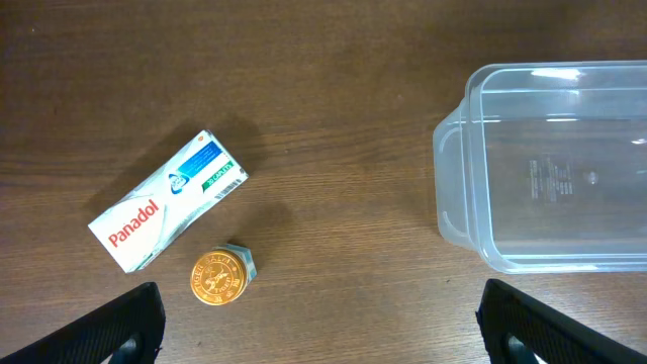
[request] Given that the container at (540,141) won't move, must the small gold-lidded jar go left or right to reach it?
[reply] right
[request] Given a maximum fingertip travel of 50 cm, is the white Panadol box at (135,229) out of reach of the gripper?
[reply] No.
